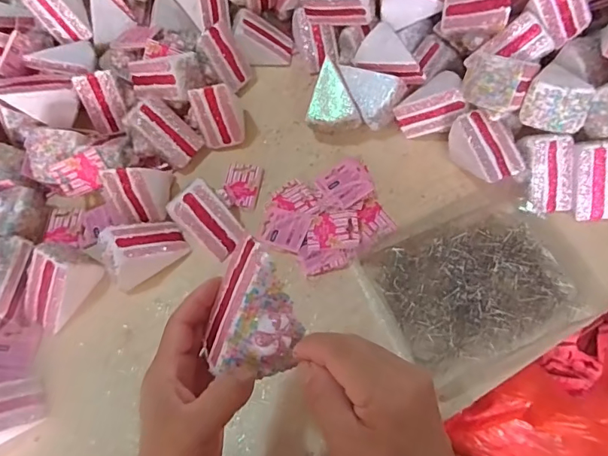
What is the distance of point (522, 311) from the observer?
0.513 meters

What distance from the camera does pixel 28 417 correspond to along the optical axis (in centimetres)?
50.4

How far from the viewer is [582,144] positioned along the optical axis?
53.9 cm

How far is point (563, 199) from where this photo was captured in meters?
0.562

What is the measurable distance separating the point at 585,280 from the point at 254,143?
0.443m

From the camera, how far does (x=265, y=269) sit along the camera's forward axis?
0.956 ft

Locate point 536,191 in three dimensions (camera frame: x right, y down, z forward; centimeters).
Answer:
(28.2, -4.4, 56.1)

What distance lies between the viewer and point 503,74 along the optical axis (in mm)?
494

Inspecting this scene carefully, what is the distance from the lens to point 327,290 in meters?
0.545

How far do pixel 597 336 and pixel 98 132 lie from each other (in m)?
0.762

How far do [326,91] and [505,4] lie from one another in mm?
227

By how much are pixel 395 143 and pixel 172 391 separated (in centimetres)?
44.9

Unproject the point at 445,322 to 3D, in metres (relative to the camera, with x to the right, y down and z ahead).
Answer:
(0.156, 0.104, 0.514)

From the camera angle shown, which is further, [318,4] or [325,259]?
[318,4]

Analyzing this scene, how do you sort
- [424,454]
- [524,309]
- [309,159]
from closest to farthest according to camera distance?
1. [424,454]
2. [524,309]
3. [309,159]

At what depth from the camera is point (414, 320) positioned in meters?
0.517

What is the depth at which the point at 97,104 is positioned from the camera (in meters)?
0.626

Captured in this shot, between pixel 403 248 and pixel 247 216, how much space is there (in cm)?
19.8

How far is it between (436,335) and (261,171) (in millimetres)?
299

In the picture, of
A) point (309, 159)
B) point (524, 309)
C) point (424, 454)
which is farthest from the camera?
point (309, 159)

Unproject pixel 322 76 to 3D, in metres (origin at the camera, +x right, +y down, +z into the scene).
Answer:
(0.024, -0.194, 0.597)

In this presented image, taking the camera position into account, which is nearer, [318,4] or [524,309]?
[524,309]

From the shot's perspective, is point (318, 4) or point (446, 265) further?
point (318, 4)
